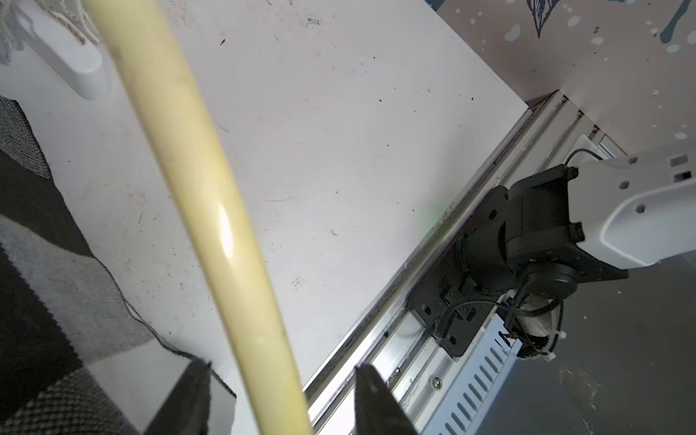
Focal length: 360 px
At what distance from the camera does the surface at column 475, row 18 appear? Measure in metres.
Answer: 0.598 m
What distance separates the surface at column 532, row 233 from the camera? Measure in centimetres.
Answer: 32.2 cm
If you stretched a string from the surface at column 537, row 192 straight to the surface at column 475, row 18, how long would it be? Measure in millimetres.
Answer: 391 mm
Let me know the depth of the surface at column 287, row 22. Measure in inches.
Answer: 17.2 in
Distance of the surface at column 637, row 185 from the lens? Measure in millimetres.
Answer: 270 mm
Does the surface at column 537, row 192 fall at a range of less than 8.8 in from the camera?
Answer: no
